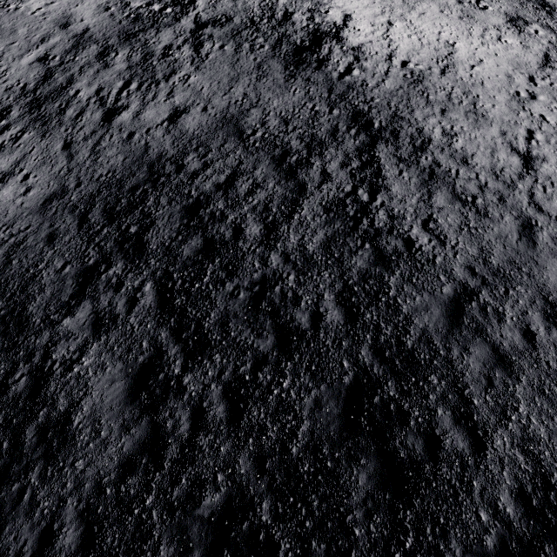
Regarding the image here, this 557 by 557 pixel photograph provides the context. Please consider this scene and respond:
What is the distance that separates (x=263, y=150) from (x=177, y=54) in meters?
8.77

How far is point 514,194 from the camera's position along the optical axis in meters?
10.3

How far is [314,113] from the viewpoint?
12.7m

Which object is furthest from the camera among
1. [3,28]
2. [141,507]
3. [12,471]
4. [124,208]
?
[3,28]

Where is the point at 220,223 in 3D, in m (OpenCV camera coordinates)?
(-2.08, -1.99, 10.03)

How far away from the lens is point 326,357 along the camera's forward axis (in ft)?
25.5

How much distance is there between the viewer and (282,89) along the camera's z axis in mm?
13555

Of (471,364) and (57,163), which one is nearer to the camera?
(471,364)

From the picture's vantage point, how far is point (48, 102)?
13172 mm

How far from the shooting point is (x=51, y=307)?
896 centimetres

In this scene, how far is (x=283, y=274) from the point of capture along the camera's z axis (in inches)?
355

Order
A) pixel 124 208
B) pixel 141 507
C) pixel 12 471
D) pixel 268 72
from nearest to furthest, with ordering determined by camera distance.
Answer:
pixel 141 507 → pixel 12 471 → pixel 124 208 → pixel 268 72

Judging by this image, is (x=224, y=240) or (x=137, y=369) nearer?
(x=137, y=369)

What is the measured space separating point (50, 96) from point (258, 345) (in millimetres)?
15802

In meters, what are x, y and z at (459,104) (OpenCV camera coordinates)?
(8.58, -8.29, 13.23)

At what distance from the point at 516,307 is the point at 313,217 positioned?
22.0ft

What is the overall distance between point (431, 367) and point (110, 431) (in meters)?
8.66

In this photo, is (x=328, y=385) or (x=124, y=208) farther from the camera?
(x=124, y=208)

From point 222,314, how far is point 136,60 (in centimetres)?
1500

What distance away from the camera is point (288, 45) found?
15477 mm

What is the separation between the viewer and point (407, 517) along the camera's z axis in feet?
20.0

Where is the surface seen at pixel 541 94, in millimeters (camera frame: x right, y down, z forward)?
(13471, -9418, 14250)

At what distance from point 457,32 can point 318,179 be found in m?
17.1
